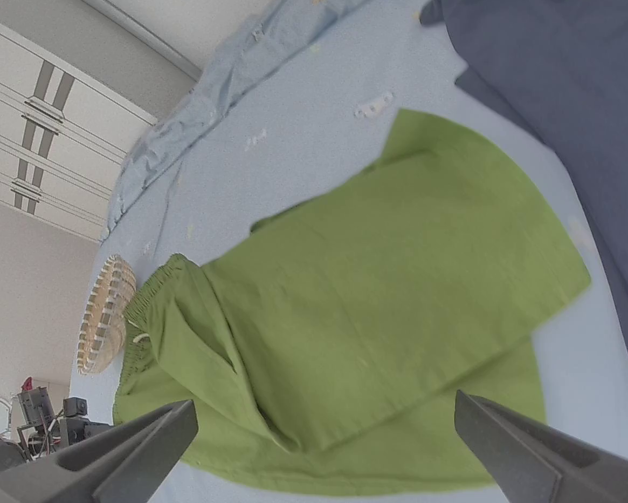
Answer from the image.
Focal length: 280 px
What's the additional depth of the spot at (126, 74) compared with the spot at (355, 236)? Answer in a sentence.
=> Compared with the spot at (355, 236), the spot at (126, 74) is farther from the lens by 34.5 inches.
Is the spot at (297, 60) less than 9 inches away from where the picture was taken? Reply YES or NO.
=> NO.
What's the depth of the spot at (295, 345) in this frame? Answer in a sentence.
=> The distance between the lens and the spot at (295, 345) is 8.4 inches.
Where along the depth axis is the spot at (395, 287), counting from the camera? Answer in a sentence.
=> The z-distance from the camera to the spot at (395, 287) is 7.6 inches.
